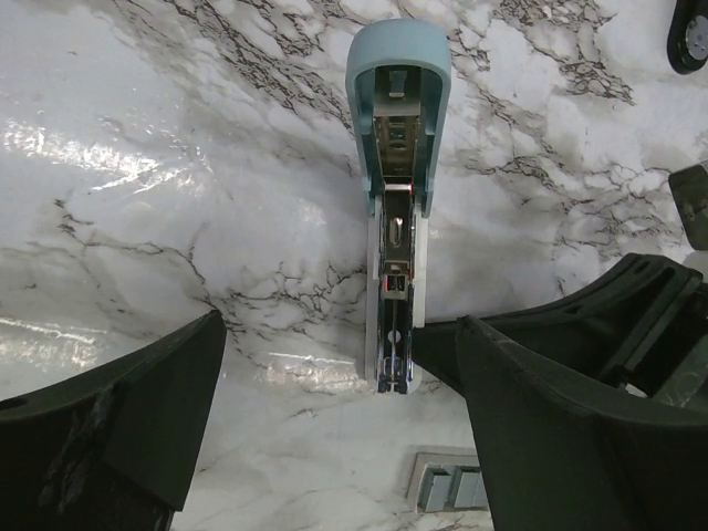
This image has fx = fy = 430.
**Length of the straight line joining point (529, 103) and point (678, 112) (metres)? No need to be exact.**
That's roughly 0.14 metres.

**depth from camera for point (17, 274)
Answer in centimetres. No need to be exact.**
Its depth is about 17 centimetres.

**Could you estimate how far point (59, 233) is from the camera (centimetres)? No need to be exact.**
Roughly 17 centimetres.

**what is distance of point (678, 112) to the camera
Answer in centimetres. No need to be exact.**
31 centimetres from the camera.

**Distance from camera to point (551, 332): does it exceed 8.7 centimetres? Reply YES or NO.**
YES

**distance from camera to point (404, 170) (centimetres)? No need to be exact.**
It's roughly 17 centimetres from the lens.

